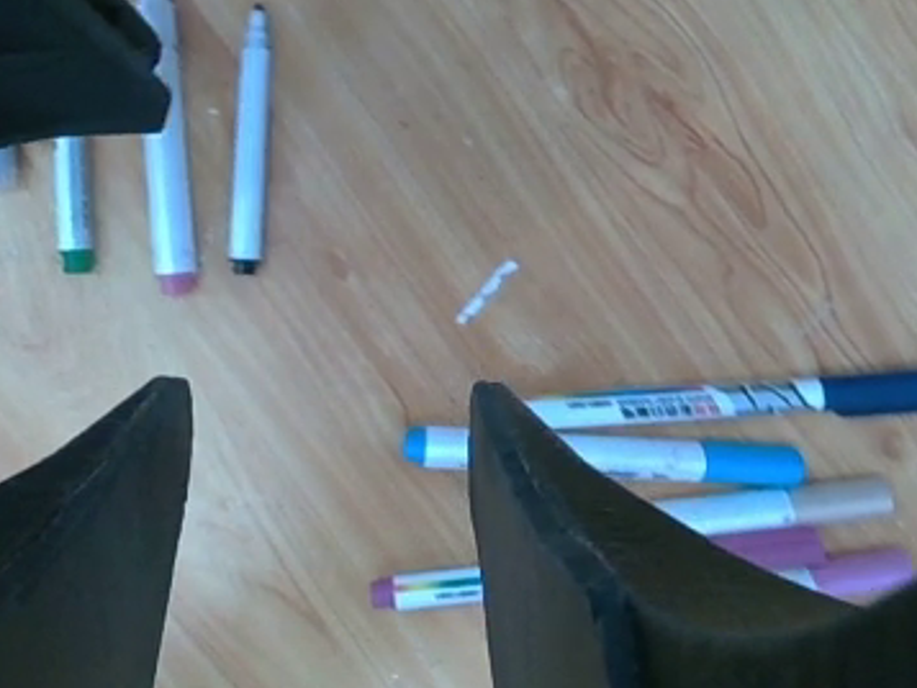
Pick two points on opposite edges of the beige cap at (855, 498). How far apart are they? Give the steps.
Physical span ~ 3.0 cm
Edge pixels: (796, 507), (892, 493)
Span in the image = sqrt((892 - 796)**2 + (507 - 493)**2) = 97 px
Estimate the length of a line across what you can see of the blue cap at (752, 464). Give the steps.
Physical span ~ 3.0 cm
Edge pixels: (706, 462), (804, 467)
Span in the image = sqrt((804 - 706)**2 + (467 - 462)**2) = 98 px
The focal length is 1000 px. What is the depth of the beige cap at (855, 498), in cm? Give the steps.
Distance = focal length * physical span / span in the image = 1000 * 3.0 / 97 = 30.9 cm
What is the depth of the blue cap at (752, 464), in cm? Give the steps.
Distance = focal length * physical span / span in the image = 1000 * 3.0 / 98 = 30.6 cm
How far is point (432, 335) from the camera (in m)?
0.319
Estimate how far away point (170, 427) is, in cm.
13.6
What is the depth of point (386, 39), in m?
0.318
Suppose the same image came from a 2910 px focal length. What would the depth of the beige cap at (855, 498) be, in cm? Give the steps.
Distance = focal length * physical span / span in the image = 2910 * 3.0 / 97 = 90.0 cm
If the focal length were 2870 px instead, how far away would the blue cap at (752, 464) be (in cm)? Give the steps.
Distance = focal length * physical span / span in the image = 2870 * 3.0 / 98 = 87.9 cm
